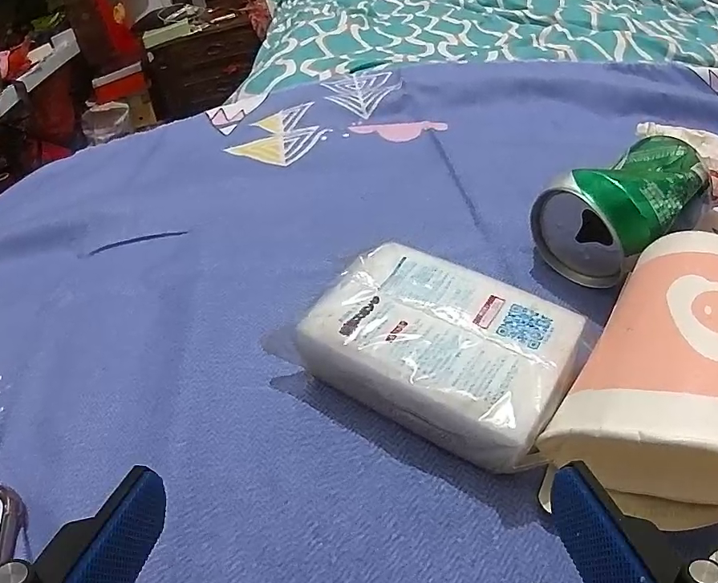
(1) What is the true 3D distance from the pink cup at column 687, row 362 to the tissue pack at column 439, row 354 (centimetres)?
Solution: 8.2
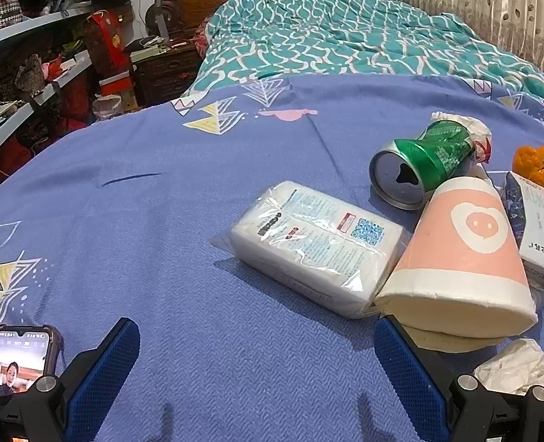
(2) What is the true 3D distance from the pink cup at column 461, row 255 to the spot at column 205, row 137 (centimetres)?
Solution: 33.3
